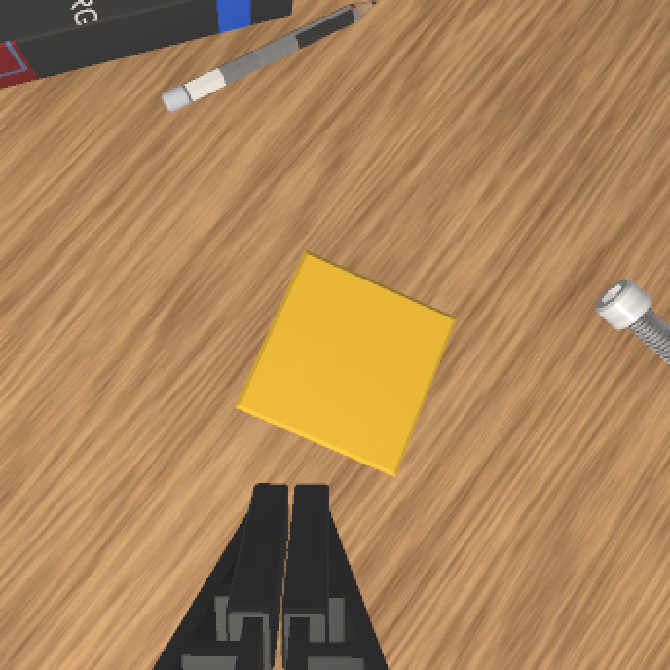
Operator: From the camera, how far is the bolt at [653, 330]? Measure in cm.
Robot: 21.5
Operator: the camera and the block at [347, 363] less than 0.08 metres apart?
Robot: no
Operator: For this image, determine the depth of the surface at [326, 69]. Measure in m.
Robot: 0.220
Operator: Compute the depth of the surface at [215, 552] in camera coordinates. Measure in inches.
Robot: 7.9
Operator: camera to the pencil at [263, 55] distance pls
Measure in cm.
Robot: 21.0
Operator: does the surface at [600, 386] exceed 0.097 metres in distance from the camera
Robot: yes
